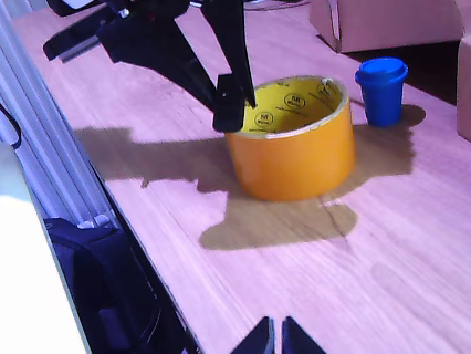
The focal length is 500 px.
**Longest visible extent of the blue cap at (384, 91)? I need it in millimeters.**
49 millimeters

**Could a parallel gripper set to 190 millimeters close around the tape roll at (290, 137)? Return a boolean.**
True

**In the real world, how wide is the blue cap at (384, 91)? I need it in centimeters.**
2.9 centimeters

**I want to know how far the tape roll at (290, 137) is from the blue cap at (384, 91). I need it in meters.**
0.099 meters

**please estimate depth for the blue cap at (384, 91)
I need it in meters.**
0.356 meters

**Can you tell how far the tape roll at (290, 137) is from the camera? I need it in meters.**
0.298 meters

